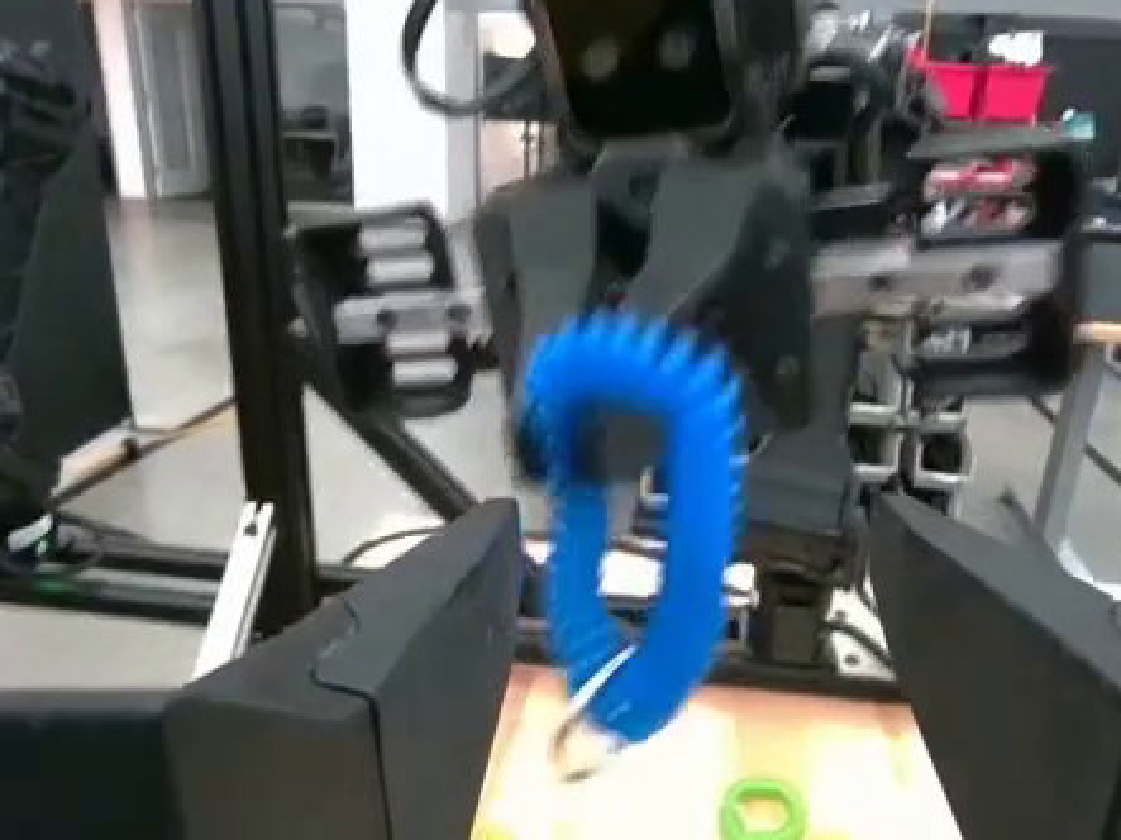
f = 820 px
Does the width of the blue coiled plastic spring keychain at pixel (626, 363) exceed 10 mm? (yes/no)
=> yes
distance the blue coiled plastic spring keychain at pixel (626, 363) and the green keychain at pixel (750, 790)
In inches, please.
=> 17.1 in
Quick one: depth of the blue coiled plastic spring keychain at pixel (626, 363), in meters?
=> 0.118 m
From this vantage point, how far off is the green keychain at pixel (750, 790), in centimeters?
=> 47.5 cm
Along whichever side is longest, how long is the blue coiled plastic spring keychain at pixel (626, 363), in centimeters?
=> 6.5 cm
